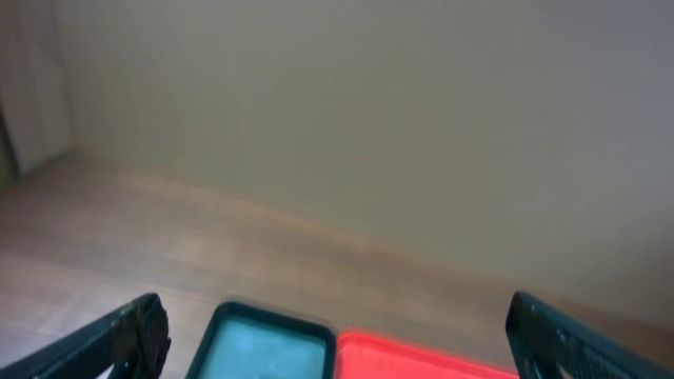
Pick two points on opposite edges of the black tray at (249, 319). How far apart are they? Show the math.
Physical span ≈ 19.1 cm
Edge pixels: (202, 340), (335, 340)
Apparent span = 335 - 202 = 133 px
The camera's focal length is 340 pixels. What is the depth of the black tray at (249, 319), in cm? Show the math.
Distance from the camera = focal length * physical span / apparent span = 340 * 19.1 / 133 = 48.8 cm
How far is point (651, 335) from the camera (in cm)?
79.6
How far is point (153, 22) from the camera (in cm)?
58.1
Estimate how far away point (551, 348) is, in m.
0.076
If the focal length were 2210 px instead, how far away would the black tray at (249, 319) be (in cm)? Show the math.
Distance from the camera = focal length * physical span / apparent span = 2210 * 19.1 / 133 = 317.4 cm
